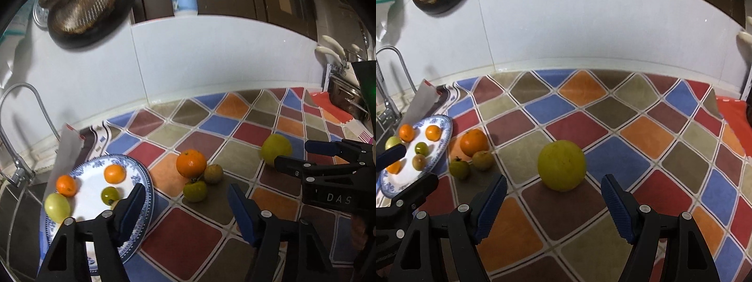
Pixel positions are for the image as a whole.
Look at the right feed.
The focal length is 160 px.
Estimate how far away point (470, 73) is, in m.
0.354
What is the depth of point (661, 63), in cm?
26.7
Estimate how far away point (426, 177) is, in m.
0.102
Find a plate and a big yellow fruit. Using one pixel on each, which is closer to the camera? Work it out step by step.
Plate: at (444, 141), depth ≈ 23.0 cm
Big yellow fruit: at (561, 165), depth ≈ 14.2 cm
Depths: 14.2 < 23.0
Closer to the camera: big yellow fruit
